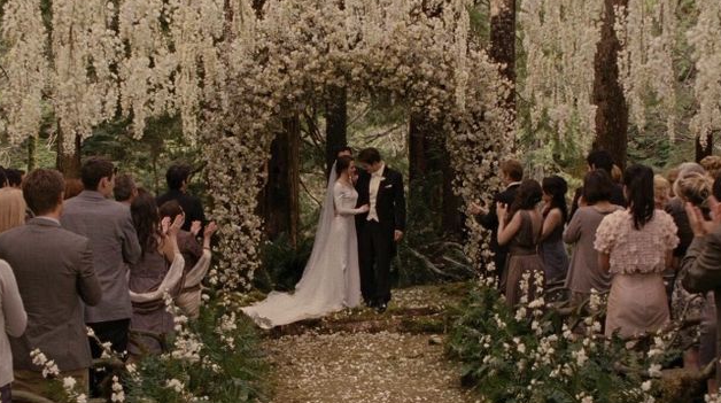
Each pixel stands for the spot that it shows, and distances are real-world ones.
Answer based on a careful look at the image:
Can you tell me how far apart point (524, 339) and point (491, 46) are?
5908mm

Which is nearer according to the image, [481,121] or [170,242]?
[170,242]

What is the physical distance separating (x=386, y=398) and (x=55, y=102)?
4407 mm

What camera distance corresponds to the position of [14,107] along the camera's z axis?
1041 cm

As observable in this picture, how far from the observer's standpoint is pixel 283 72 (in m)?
12.3

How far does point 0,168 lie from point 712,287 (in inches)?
177

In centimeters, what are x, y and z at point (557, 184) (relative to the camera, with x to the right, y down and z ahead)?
(158, -14, 859)

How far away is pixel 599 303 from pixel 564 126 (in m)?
4.64

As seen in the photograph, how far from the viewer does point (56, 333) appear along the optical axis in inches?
206

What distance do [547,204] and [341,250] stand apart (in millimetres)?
3793

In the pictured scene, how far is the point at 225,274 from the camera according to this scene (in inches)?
485

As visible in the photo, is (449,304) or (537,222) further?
(449,304)

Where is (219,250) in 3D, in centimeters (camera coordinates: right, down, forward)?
(-167, 59, 1272)

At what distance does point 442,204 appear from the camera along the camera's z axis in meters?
15.1

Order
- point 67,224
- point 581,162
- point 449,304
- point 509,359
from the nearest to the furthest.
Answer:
point 67,224 → point 509,359 → point 449,304 → point 581,162

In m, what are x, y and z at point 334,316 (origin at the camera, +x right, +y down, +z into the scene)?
(-0.28, 1.25, 11.65)

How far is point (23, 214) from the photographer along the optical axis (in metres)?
5.48

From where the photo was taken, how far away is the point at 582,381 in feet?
20.5

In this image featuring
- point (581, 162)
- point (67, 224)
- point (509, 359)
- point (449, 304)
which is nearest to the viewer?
point (67, 224)

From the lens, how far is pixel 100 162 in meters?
6.37

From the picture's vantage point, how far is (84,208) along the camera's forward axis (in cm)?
635

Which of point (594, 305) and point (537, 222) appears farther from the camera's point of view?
point (537, 222)

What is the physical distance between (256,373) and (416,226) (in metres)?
6.58
